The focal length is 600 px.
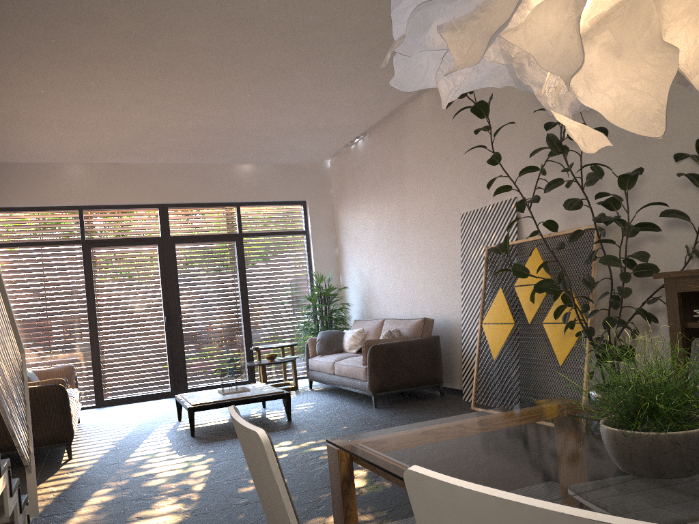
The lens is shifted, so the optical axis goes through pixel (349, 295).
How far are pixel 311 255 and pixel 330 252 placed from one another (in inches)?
12.6

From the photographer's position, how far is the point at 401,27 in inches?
56.6

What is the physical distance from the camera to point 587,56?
122 cm

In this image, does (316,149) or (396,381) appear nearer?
(396,381)

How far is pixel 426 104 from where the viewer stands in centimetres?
711

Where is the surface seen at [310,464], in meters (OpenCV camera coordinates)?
(-0.29, 1.25, 4.45)

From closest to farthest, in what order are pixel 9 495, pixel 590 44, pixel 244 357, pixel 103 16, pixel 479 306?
pixel 590 44 → pixel 9 495 → pixel 103 16 → pixel 479 306 → pixel 244 357

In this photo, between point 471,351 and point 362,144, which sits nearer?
point 471,351

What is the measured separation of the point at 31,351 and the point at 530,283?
22.3ft

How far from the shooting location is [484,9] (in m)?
1.32

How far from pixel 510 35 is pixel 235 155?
7.80m

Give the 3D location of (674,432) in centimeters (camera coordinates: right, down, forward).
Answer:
(69, 29, 128)

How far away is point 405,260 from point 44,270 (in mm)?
5080

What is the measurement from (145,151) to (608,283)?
6061mm

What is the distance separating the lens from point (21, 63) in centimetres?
508

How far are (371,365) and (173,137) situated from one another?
12.4ft

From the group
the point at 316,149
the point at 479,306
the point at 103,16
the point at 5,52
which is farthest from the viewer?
the point at 316,149

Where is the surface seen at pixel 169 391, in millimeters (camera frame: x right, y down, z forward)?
(-2685, 1444, 9022)

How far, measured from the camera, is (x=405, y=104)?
7.47m

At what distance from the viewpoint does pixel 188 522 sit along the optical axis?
3444 millimetres

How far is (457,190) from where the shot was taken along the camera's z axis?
6649 mm

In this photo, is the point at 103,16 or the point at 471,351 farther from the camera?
the point at 471,351

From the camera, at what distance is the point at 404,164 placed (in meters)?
7.71
